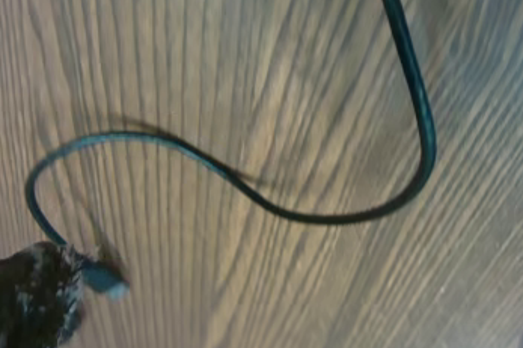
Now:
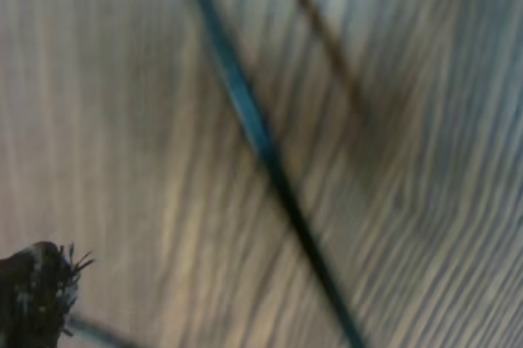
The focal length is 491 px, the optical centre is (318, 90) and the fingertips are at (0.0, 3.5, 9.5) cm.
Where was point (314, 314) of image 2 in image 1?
[375, 142]
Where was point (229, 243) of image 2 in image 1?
[313, 78]
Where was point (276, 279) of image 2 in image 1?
[348, 110]
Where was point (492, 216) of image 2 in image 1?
out of view
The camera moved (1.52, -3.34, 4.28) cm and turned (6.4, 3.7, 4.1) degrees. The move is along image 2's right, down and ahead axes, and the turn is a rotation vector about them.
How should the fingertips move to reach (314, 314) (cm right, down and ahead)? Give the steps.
Match in image 1: (375, 142)
Lens distortion: small
Without the rotation = (375, 142) rotated by (-6.4, -3.7, -4.1) degrees = (349, 195)
Shift in y = 195 - 314 = -119 px
Pixels from centre = 195 - 90 = 105 px
Depth = (focal length × move down - pixels from centre × move ahead) / shift = (491 × (-3.34) - 105 × 4.28) / (-119) = (-1639.94 - 449.4) / (-119) = -2089.34 / (-119) = 17.6 cm
Right of the camera = (x - centre x) × depth / focal length = (314 - 318) × 17.6 / 491 = -0.1 cm
Down from the camera = (y - centre y) × depth / focal length = (314 - 90) × 17.6 / 491 = 8.0 cm
Offset = (right, down, depth) - fingertips = (-0.1, 8.0, 17.6) - (0.0, 3.5, 9.5) = (-0.1, 4.5, 8.1) cm
Between the fingers? no
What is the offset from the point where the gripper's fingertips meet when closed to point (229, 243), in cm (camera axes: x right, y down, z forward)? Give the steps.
Match in image 1: (313, 78)
Lens distortion: small
Without the rotation = (313, 78) rotated by (-6.4, -3.7, -4.1) degrees = (282, 135)
Shift in y = 135 - 243 = -108 px
Pixels from centre = 135 - 90 = 45 px
Depth = (focal length × move down - pixels from centre × move ahead) / shift = (491 × (-3.34) - 45 × 4.28) / (-108) = (-1639.94 - 192.6) / (-108) = -1832.54 / (-108) = 17.0 cm
Right of the camera = (x - centre x) × depth / focal length = (229 - 318) × 17.0 / 491 = -3.1 cm
Down from the camera = (y - centre y) × depth / focal length = (243 - 90) × 17.0 / 491 = 5.3 cm
Offset = (right, down, depth) - fingertips = (-3.1, 5.3, 17.0) - (0.0, 3.5, 9.5) = (-3.1, 1.8, 7.5) cm
Between the fingers? no
